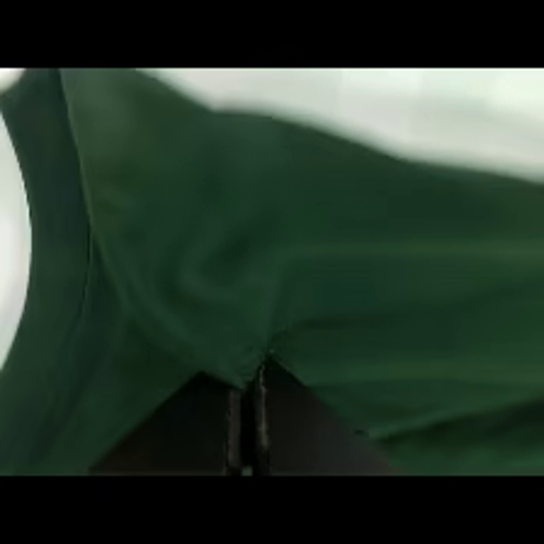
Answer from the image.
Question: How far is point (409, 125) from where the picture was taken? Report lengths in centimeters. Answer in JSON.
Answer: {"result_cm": 26.4}

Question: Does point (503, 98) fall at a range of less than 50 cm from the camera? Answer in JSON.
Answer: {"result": true}

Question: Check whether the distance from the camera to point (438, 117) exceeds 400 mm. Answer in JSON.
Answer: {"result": false}

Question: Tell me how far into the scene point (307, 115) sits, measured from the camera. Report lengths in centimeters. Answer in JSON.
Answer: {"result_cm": 24.8}

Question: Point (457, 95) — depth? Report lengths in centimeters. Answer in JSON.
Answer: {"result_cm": 26.8}

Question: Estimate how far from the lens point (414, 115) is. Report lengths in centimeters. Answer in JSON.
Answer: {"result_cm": 26.4}

